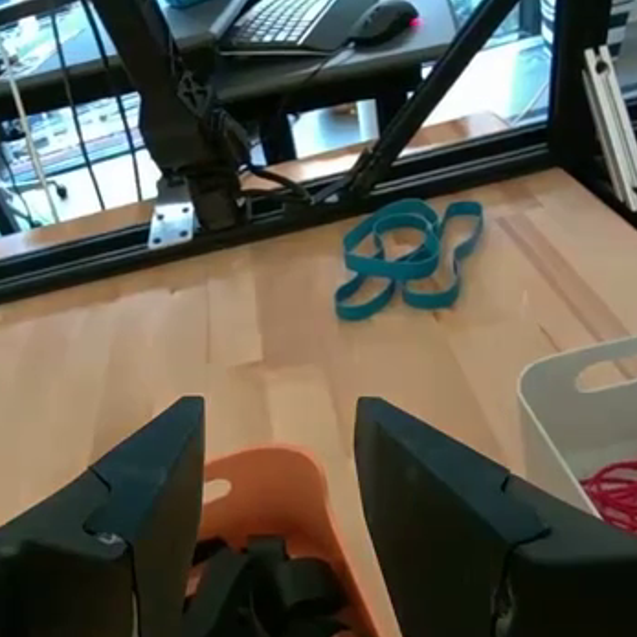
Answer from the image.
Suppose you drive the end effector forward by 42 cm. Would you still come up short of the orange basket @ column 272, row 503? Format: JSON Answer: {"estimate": false}
